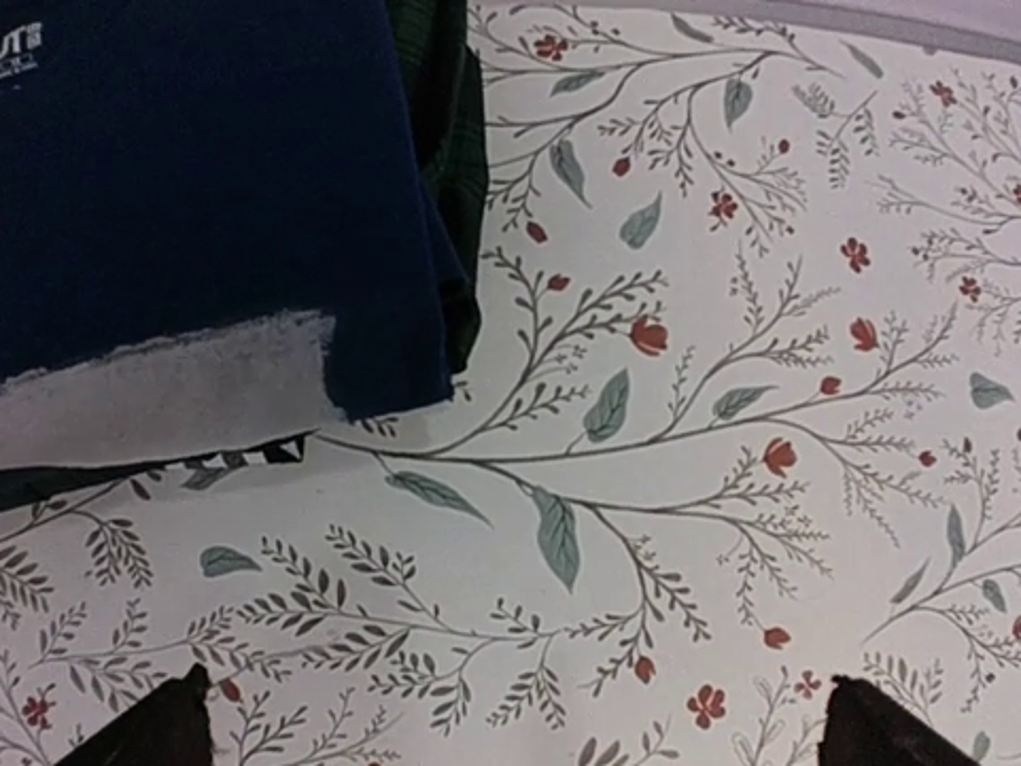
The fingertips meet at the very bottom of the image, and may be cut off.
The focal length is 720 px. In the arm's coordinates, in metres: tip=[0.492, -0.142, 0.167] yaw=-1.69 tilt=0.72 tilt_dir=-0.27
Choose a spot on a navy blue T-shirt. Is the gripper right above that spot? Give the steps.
Navy blue T-shirt: at (130, 130)
Where the gripper would land: (455, 624)
Error right in the image ≈ -0.104 m
Error up in the image ≈ 0.140 m
Image right, in the arm's axes = (cos(yaw), sin(yaw)) = (cos(-1.69), sin(-1.69)) = (-0.119, -0.993)
Image up, in the arm's axes = (-sin(yaw), cos(yaw)) = (0.993, -0.119)
Move = error right * image right + error up * image up = -0.104 * (-0.119, -0.993) + 0.140 * (0.993, -0.119) = (0.151, 0.087) m
Target = tip + move = (0.492, -0.142) + (0.151, 0.087) = (0.643, -0.055) m
Distance to move = sqrt(0.151^2 + 0.087^2) = 0.174 m
Lined up (within 0.02 m)? 0.174 >= 0.02, so no
